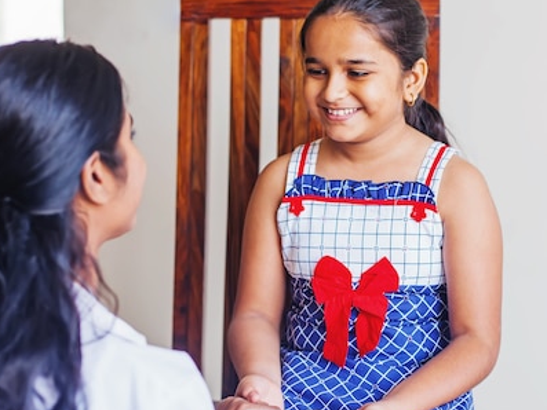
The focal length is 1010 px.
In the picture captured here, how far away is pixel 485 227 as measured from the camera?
138 centimetres

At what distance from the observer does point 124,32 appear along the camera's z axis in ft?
6.42

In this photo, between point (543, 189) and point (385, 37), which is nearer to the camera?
point (385, 37)

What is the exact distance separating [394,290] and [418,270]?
0.04 m

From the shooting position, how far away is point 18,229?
2.96 feet

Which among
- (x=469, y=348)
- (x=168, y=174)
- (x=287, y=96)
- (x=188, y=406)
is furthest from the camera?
(x=168, y=174)

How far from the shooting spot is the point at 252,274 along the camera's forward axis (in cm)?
149

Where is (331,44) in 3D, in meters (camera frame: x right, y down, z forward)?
(0.08, -0.22, 1.38)

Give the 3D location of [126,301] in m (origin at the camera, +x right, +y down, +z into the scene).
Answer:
(-0.30, 0.20, 2.07)

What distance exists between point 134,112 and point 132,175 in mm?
986

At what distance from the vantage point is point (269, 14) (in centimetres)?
164

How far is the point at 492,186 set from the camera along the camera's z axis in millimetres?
1815

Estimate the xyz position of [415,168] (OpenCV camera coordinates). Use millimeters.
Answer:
(202, -52, 1433)

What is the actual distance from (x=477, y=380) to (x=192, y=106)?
662 millimetres

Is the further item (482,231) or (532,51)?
(532,51)

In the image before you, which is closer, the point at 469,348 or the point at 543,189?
the point at 469,348

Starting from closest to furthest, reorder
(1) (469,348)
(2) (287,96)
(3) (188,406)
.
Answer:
(3) (188,406), (1) (469,348), (2) (287,96)

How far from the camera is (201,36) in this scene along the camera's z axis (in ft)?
5.51

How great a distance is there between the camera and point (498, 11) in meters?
1.76

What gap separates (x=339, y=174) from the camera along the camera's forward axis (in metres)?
1.48

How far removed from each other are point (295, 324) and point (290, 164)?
0.78 feet

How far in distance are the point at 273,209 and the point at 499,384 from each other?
640mm

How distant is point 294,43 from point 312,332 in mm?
491
